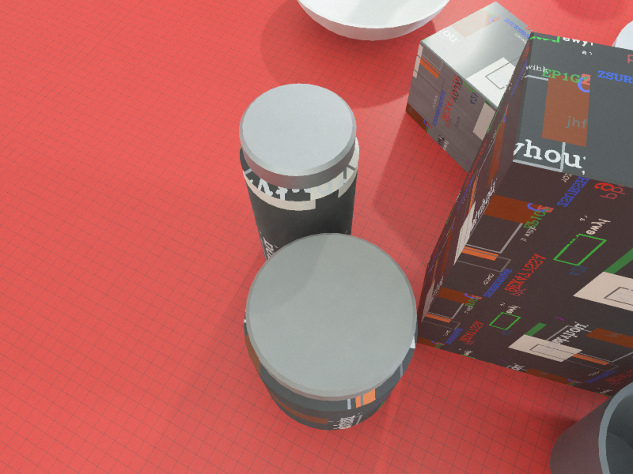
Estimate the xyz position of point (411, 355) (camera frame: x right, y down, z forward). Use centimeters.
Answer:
(4.5, 5.7, 23.6)

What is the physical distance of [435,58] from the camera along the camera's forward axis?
0.343 m

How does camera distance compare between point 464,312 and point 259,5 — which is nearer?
point 464,312

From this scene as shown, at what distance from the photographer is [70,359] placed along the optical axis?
32.1 cm

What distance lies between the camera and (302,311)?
0.227 metres

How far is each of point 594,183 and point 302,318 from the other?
130 mm

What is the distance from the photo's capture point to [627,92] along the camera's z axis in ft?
0.520

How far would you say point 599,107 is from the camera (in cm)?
15.6

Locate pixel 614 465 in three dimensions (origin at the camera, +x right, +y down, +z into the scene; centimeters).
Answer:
(17.1, 13.1, 28.5)

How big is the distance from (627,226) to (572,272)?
0.038 m

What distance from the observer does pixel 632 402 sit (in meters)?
0.254

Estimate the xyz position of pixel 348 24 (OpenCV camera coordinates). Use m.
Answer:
(0.026, -0.171, 0.400)

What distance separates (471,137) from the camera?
1.166 feet

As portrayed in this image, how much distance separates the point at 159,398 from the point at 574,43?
0.939 ft

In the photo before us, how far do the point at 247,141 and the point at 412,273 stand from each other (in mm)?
167

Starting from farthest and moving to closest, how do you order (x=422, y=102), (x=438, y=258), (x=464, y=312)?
(x=422, y=102) > (x=438, y=258) > (x=464, y=312)

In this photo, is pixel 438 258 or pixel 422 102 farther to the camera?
pixel 422 102

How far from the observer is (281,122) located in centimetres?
23.6

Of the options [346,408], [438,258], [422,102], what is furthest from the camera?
[422,102]

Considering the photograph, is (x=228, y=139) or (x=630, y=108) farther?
(x=228, y=139)

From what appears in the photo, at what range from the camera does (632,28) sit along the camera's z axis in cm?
38.5

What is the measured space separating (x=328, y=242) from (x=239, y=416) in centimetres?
13.4

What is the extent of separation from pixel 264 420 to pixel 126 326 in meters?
0.112
